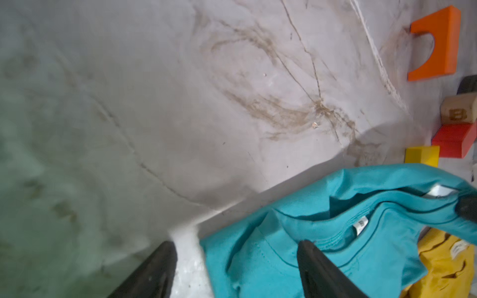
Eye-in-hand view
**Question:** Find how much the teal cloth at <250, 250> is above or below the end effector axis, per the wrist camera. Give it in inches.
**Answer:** 0.2 inches down.

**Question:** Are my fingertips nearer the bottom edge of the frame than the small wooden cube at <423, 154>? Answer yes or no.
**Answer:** Yes.

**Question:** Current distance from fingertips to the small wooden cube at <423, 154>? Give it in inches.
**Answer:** Roughly 9.7 inches.

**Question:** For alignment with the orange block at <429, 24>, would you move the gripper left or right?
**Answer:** Right.

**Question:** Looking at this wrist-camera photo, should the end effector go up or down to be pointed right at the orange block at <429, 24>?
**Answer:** Up.

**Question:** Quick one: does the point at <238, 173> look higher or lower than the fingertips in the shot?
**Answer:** Higher.

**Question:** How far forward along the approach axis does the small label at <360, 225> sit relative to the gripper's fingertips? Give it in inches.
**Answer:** Roughly 1.8 inches.

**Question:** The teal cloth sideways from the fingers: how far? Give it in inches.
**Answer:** 0.3 inches right.

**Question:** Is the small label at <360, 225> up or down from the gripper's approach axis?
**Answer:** Down.

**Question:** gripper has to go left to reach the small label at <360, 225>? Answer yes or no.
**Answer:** No.

